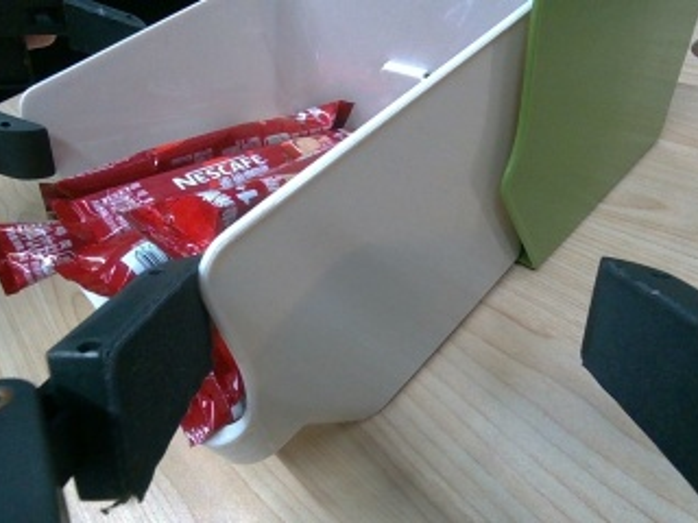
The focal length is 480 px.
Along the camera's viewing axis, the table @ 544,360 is 18.1 cm out.
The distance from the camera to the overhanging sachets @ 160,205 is 16.4 cm.
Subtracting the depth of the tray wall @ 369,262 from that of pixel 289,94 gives 11.8 cm.
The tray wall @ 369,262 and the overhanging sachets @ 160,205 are 8.6 cm apart.
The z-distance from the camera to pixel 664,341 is 7.5 cm.
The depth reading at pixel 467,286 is 18.4 cm.
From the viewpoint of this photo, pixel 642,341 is 7.9 cm away.
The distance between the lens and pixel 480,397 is 17.7 cm.
